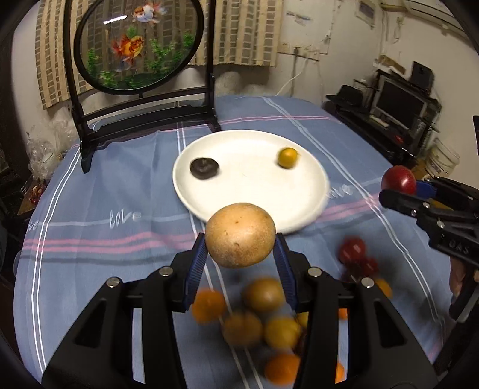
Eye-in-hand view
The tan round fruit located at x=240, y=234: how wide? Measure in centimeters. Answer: 4.2 centimeters
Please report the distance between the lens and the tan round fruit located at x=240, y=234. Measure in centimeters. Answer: 9.8 centimeters
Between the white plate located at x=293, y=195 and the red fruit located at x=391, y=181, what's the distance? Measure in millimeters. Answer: 178 millimeters
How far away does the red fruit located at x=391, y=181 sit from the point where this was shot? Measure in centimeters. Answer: 12.4 centimeters
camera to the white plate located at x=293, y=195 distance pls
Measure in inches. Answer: 11.6 inches
